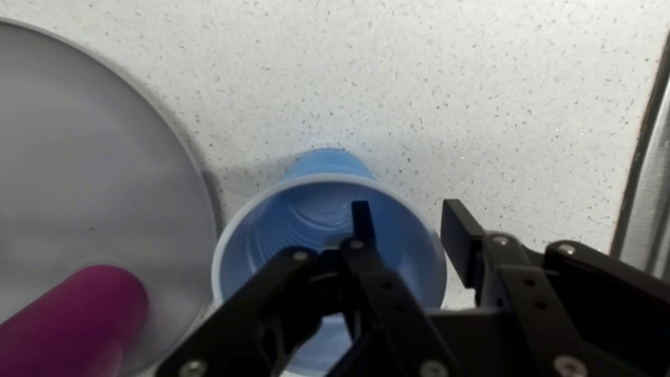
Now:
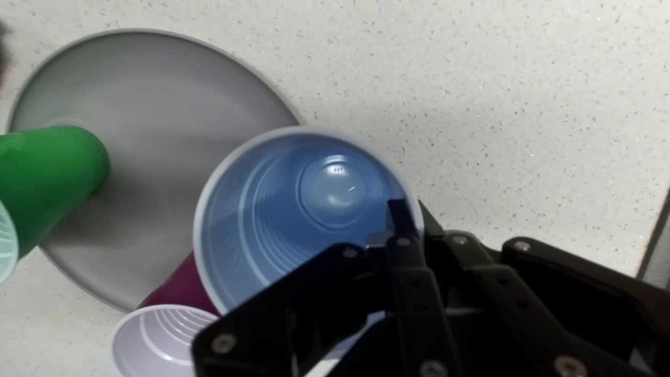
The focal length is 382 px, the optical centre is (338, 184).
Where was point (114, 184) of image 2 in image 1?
out of view
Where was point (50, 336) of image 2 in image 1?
out of view
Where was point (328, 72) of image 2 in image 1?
[206, 64]
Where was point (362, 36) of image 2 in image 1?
[243, 19]
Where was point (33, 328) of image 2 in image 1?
out of view
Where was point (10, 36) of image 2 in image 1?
out of view
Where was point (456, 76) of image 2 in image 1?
[362, 64]
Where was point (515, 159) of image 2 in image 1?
[443, 164]
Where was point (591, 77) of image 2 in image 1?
[520, 61]
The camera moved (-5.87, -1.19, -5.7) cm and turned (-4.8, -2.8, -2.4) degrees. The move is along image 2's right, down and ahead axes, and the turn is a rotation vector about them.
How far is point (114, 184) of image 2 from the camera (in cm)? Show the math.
Match in image 1: out of view, so can't triangulate
Depth ≈ 32.9 cm
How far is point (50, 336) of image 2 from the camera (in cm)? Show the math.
Match in image 1: out of view, so can't triangulate
Depth ≈ 40.2 cm
